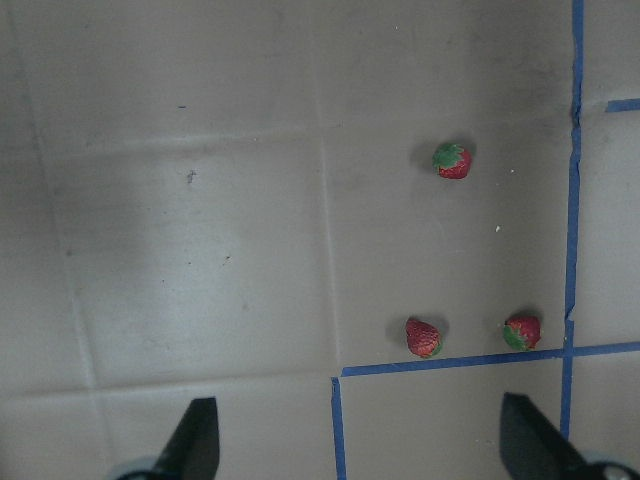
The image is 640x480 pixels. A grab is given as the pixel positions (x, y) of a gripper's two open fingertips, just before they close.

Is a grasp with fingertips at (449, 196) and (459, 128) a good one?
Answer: Yes

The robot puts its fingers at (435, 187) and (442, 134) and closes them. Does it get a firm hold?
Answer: Yes

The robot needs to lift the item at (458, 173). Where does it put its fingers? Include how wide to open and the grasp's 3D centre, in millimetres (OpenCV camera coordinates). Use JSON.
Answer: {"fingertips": [[441, 189], [454, 133]], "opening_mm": 50, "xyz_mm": [113, -71, 413]}

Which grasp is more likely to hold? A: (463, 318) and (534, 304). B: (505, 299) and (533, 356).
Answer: B

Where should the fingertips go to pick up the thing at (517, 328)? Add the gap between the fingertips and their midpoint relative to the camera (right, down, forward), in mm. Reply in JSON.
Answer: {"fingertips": [[517, 306], [520, 352]], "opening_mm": 49, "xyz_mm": [192, 86, 450]}

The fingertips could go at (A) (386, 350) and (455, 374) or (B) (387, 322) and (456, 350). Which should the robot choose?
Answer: B

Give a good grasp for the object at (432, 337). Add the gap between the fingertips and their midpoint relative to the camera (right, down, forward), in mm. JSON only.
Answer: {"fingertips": [[397, 349], [446, 324]], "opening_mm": 53, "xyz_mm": [97, 92, 449]}

